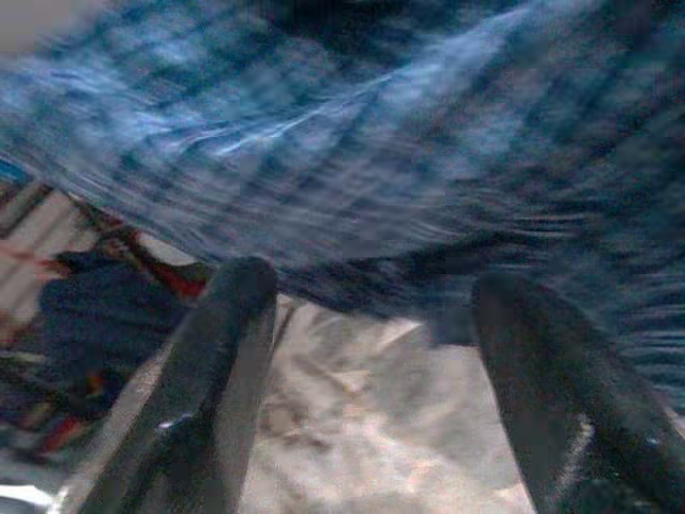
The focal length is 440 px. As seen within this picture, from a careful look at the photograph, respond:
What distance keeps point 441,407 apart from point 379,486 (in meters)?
0.20

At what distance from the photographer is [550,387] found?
67 millimetres

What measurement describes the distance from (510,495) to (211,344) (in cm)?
87.8

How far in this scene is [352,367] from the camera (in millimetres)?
1126

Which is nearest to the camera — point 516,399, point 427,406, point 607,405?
point 607,405

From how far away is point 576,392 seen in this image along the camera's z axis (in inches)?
2.38

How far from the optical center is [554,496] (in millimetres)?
67

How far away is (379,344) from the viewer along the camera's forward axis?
1125 millimetres

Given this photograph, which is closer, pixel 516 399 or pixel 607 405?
pixel 607 405

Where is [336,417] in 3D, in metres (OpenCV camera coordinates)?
(-0.023, 0.389, 1.053)

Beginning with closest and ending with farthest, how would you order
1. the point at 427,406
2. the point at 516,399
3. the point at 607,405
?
the point at 607,405
the point at 516,399
the point at 427,406

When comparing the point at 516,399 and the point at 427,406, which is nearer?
the point at 516,399

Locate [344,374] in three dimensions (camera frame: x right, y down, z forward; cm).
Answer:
(-0.5, 30.5, 112.9)

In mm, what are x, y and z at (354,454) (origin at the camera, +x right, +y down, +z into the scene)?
(20, 438, 960)

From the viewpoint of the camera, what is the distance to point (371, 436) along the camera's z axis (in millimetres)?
965

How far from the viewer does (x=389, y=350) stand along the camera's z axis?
3.595 feet

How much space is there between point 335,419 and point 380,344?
21.6 centimetres

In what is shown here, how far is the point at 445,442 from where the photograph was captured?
874mm

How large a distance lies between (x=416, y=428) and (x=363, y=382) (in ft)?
0.64

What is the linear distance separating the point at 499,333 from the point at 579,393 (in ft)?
0.10

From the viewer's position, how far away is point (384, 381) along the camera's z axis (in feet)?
3.41

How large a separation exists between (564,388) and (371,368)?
105.7 cm
